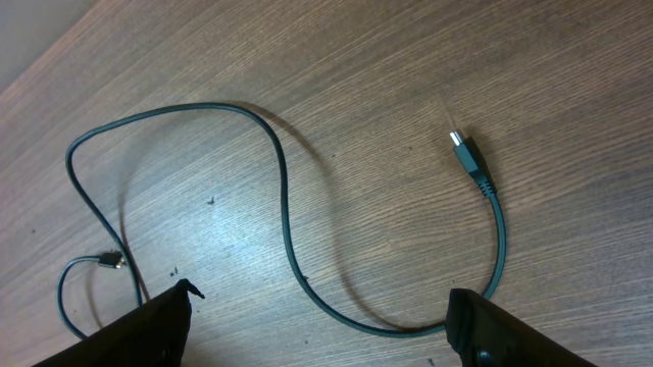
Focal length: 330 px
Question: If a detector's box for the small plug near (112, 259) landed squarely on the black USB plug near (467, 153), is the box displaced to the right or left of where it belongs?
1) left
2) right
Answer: 2) right

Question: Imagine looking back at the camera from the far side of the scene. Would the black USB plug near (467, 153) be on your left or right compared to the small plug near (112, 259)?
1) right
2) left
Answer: 2) left

